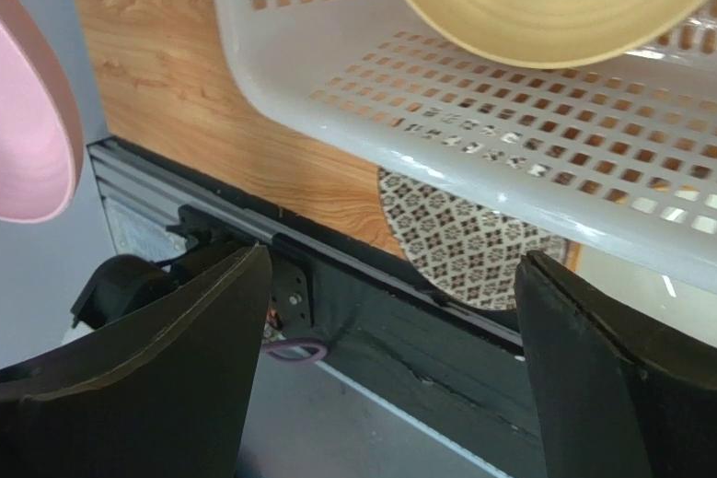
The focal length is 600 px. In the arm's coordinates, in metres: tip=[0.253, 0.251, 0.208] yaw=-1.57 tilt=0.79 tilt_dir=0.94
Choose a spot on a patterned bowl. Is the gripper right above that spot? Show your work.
Patterned bowl: pixel (459, 251)
Where the gripper would land: (609, 109)
Gap right in the picture ≈ -0.064 m
Gap up in the picture ≈ -0.089 m
Picture right, in the arm's axes = (cos(yaw), sin(yaw)) = (cos(-1.57), sin(-1.57)) = (0.001, -1.000)
Picture up, in the arm's axes = (-sin(yaw), cos(yaw)) = (1.000, 0.001)
Move = gap right × picture right + gap up × picture up = -0.064 × (0.001, -1.000) + (-0.089) × (1.000, 0.001) = (-0.089, 0.064) m
Target = tip + move = (0.253, 0.251) + (-0.089, 0.064) = (0.164, 0.315) m
Length of the move = √((-0.089)² + 0.064²) = 0.110 m
Lined up (within 0.02 m)? 0.110 ≥ 0.02, so no
